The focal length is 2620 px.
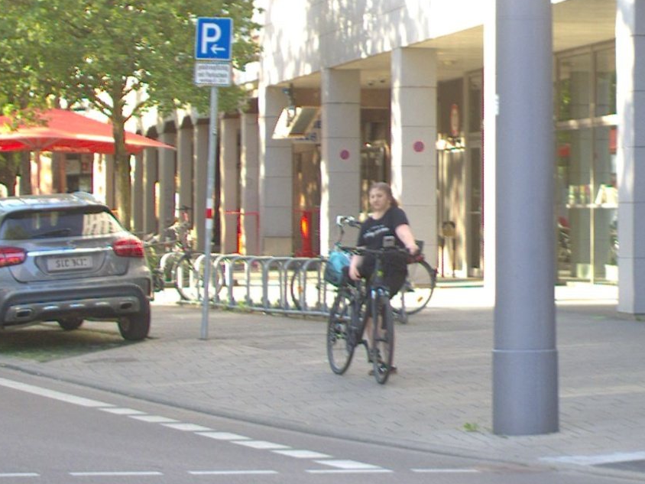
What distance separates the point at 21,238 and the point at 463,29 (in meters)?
18.6

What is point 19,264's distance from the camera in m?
25.9

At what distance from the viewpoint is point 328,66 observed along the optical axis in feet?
175

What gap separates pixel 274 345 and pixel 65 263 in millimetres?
4652

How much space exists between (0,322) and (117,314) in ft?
4.07

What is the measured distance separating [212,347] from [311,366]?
224 cm

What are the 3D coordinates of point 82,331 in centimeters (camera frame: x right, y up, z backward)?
(-217, -81, -2385)

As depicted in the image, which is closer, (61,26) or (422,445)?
(422,445)

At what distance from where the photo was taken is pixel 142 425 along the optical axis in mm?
15062

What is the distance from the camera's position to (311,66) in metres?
51.1

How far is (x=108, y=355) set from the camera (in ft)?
70.6

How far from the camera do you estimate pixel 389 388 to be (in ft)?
59.4

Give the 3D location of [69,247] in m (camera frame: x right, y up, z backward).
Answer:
(-2.49, -0.05, -25.84)

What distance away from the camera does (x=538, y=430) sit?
15.6 m

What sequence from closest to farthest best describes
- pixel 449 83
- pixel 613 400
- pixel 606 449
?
pixel 606 449, pixel 613 400, pixel 449 83

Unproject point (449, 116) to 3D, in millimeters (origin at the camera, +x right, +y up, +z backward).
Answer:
(1952, 1904, -40095)

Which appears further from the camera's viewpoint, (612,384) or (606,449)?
(612,384)

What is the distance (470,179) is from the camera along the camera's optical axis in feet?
162

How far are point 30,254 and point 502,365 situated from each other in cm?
784

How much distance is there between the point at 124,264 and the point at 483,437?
11752 mm

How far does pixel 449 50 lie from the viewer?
131 feet

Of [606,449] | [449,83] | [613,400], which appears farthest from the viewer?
[449,83]
